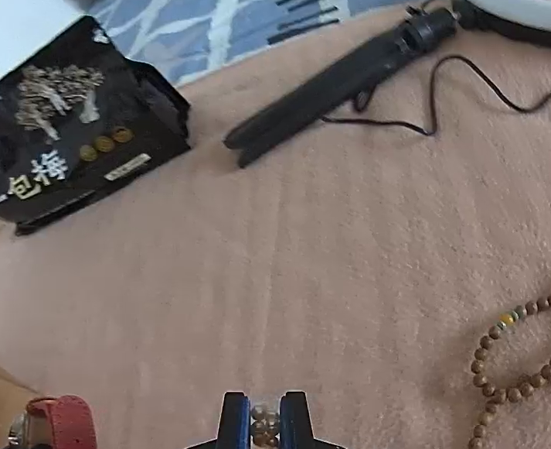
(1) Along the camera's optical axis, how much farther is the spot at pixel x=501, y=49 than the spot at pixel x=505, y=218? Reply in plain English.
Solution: Relative to the camera, the spot at pixel x=501, y=49 is deeper than the spot at pixel x=505, y=218 by 73 mm.
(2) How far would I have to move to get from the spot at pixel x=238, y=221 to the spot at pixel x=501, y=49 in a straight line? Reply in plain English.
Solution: The spot at pixel x=501, y=49 lies at a distance from the spot at pixel x=238, y=221 of about 238 mm.
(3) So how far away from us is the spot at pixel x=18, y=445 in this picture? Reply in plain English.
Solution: The depth of the spot at pixel x=18, y=445 is 181 mm.
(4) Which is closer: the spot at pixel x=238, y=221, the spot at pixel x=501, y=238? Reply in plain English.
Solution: In this photo, of the spot at pixel x=238, y=221 and the spot at pixel x=501, y=238, the one closer to the camera is the spot at pixel x=501, y=238.
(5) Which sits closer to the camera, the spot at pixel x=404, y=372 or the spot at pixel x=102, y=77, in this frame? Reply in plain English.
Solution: From the camera's viewpoint, the closer of the spot at pixel x=404, y=372 and the spot at pixel x=102, y=77 is the spot at pixel x=404, y=372.
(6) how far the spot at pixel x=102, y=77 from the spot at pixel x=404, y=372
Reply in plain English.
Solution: A string stretched from the spot at pixel x=102, y=77 to the spot at pixel x=404, y=372 would measure 312 mm.
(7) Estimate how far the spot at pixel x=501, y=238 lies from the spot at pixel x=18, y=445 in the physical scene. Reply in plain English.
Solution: Measured in 3D, the distance from the spot at pixel x=18, y=445 to the spot at pixel x=501, y=238 is 267 mm.
